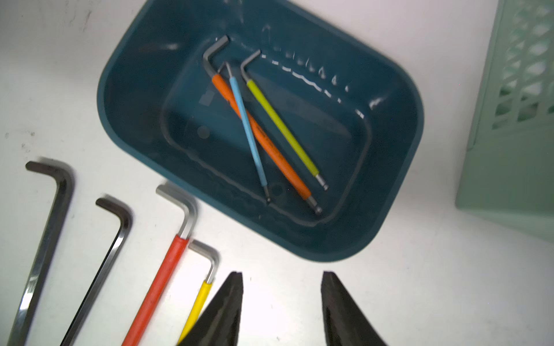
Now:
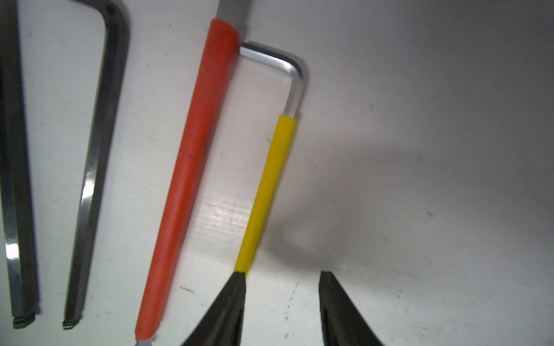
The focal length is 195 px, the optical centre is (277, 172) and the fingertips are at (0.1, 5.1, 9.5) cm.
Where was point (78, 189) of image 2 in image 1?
[73, 309]
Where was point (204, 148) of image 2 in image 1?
[160, 294]
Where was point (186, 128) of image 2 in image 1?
[154, 280]
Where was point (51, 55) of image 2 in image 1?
[82, 229]
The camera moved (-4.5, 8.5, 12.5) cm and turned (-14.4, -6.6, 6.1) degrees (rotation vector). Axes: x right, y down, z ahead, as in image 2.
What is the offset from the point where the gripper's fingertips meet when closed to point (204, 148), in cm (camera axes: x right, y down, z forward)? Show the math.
Match in image 1: (160, 294)
Lens distortion: small, but non-square pixels can throw off triangulation
Depth ≈ 10.6 cm
Right of the camera = (x - centre x) * depth / focal length = (204 - 277) * 10.6 / 195 = -4.0 cm
Down from the camera = (y - centre y) * depth / focal length = (148 - 172) * 10.6 / 195 = -1.3 cm
Offset = (right, down, depth) - fingertips = (-4.0, -1.3, 10.6) - (0.1, 5.1, 9.5) = (-4.1, -6.4, 1.1) cm
Between the fingers? no
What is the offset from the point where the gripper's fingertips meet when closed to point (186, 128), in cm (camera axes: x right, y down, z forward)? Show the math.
Match in image 1: (154, 280)
Lens distortion: small, but non-square pixels can throw off triangulation
Depth ≈ 10.2 cm
Right of the camera = (x - centre x) * depth / focal length = (186 - 277) * 10.2 / 195 = -4.8 cm
Down from the camera = (y - centre y) * depth / focal length = (128 - 172) * 10.2 / 195 = -2.3 cm
Offset = (right, down, depth) - fingertips = (-4.8, -2.3, 10.2) - (0.1, 5.1, 9.5) = (-4.9, -7.4, 0.7) cm
Between the fingers? no
